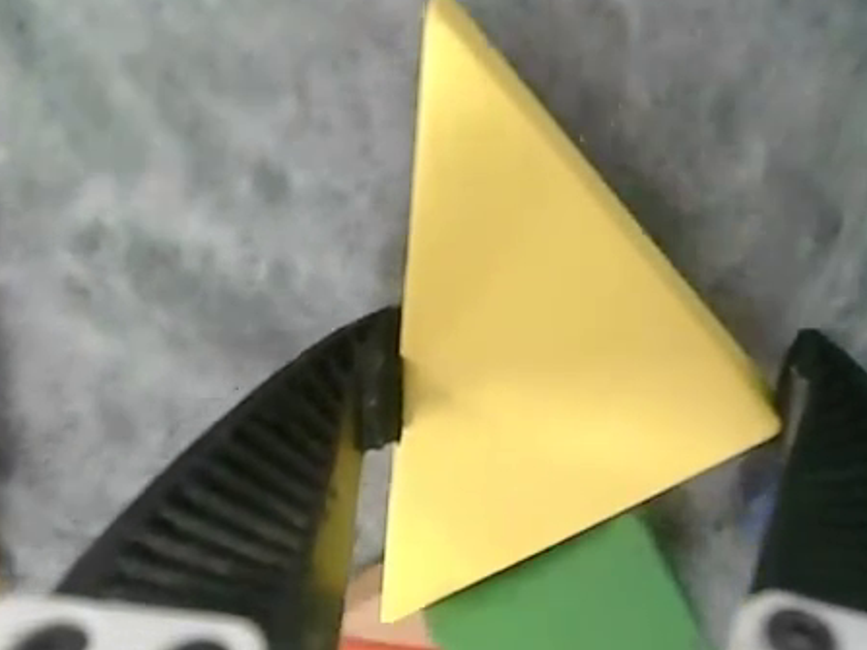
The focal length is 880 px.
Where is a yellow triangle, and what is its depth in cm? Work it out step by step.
Location: (575, 383)
Endpoints: (405, 306), (722, 329)
Span in pixels = √((722 − 405)² + (329 − 306)²) = 318 px
Real span ≈ 3.9 cm
Depth = focal length × real span / span in pixels = 880 × 3.9 / 318 = 10.8 cm
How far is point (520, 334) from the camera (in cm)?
10.8
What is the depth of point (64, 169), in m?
0.11
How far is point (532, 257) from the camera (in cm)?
10.3
